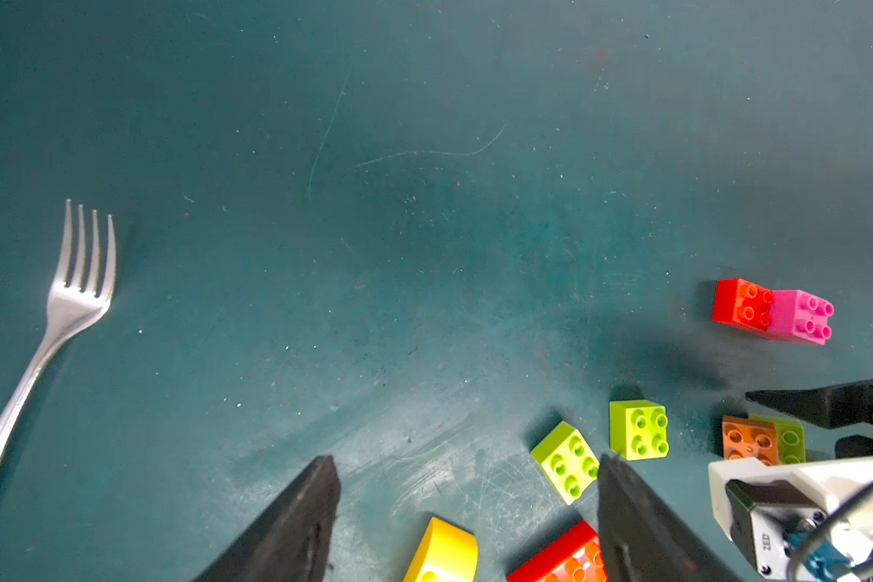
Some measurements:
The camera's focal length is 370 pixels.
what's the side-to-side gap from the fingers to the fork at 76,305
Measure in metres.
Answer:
left 0.204
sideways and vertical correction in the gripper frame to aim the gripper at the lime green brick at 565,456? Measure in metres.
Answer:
right 0.060, down 0.114
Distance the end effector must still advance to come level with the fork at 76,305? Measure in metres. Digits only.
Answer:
0.099
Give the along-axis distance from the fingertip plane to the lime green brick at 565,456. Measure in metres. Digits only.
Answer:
0.098
